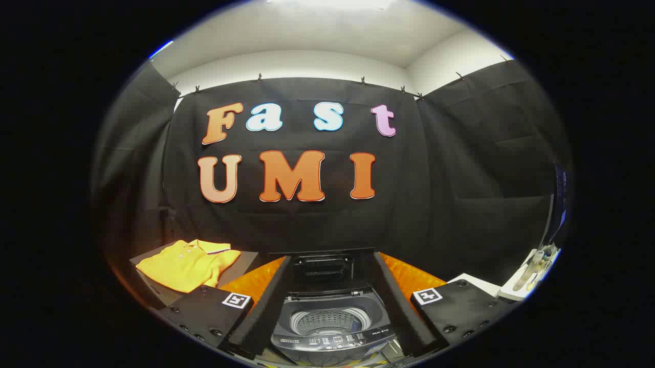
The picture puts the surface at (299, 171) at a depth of 89.4 cm.
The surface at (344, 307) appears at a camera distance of 46.2 cm.
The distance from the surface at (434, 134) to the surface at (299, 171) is 109.0 cm.
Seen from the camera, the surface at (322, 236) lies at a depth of 91.6 cm.
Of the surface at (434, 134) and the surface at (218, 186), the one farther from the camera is the surface at (434, 134).
